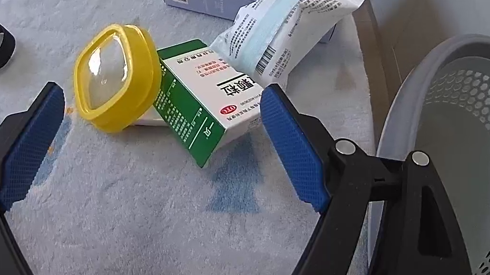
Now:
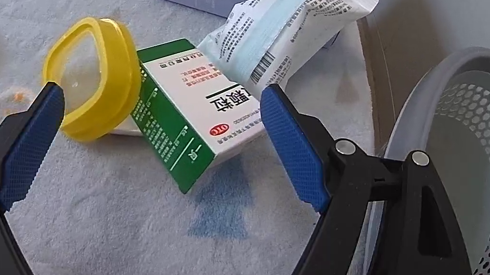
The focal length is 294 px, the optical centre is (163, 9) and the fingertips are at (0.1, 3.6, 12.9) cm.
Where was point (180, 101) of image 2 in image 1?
[195, 89]
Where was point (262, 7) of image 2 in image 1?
[263, 9]
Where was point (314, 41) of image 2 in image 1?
[310, 35]
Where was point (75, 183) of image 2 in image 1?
[105, 170]
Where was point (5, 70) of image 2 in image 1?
[36, 76]
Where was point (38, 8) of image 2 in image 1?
[64, 21]
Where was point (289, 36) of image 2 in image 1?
[286, 31]
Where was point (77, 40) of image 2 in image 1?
[104, 45]
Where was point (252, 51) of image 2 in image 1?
[256, 47]
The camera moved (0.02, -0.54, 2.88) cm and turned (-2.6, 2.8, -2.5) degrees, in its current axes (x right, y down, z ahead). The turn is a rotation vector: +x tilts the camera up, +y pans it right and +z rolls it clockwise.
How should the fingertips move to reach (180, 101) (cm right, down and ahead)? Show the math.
Same point in image 1: (195, 89)
Lens distortion: too large to triangulate
Estimated depth: about 13.0 cm
Right of the camera: about 0.8 cm
Down from the camera: about 4.3 cm
From the fingertips = (right, down, depth) - fingertips = (0.8, 4.3, 13.0) - (0.1, 3.6, 12.9) = (0.7, 0.7, 0.1) cm
Would the fingertips close on that exact spot? yes
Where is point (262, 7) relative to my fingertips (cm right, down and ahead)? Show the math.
Same point in image 1: (263, 9)
Lens distortion: small
Corrected for the turn = (263, 9) rotated by (2.6, -2.8, 2.5) degrees = (247, 0)
Disparity in x = 247 - 262 = -15 px
Pixels from centre = 247 - 163 = 84 px
Depth = (focal length * move right - pixels from centre * move ahead) / disparity = (294 * 0.02 - 84 * 2.88) / (-15) = (5.88 - 241.92) / (-15) = -236.04 / (-15) = 15.7 cm
Right of the camera: about 5.5 cm
Down from the camera: about -0.1 cm
From the fingertips = (right, down, depth) - fingertips = (5.5, -0.1, 15.7) - (0.1, 3.6, 12.9) = (5.4, -3.7, 2.8) cm
Would the fingertips close on that exact spot? no
